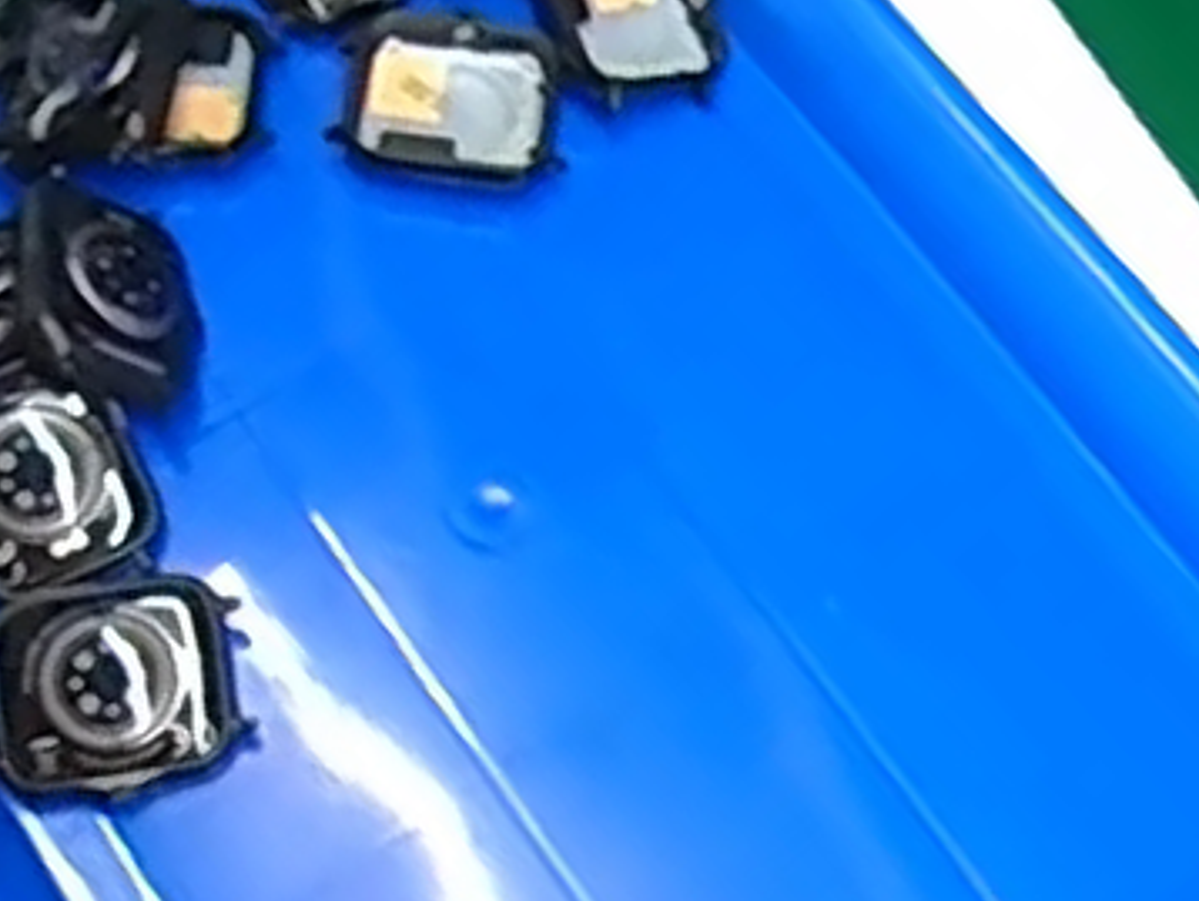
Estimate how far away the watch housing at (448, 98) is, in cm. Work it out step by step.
Endpoints: (343, 103), (556, 103)
Real size ≈ 4.5 cm
Apparent size = 556 - 343 = 213 px
Focal length ≈ 2010 px
Distance = focal length × real size / apparent size = 2010 × 4.5 / 213 = 42.5 cm
